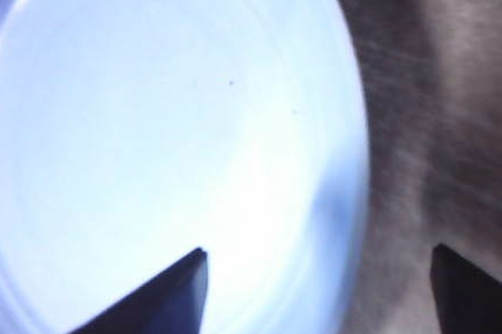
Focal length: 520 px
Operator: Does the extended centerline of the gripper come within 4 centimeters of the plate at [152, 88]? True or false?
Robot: False
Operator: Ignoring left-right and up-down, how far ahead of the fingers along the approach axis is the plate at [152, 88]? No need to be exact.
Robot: Around 0.06 meters
